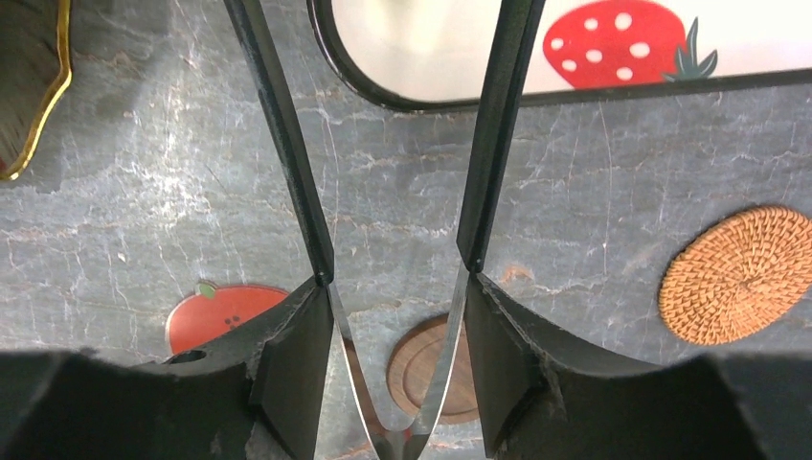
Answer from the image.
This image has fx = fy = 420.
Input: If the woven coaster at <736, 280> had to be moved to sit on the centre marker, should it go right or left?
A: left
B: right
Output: A
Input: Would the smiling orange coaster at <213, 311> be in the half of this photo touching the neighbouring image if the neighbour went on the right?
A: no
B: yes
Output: A
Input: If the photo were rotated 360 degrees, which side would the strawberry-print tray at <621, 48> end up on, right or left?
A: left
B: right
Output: B
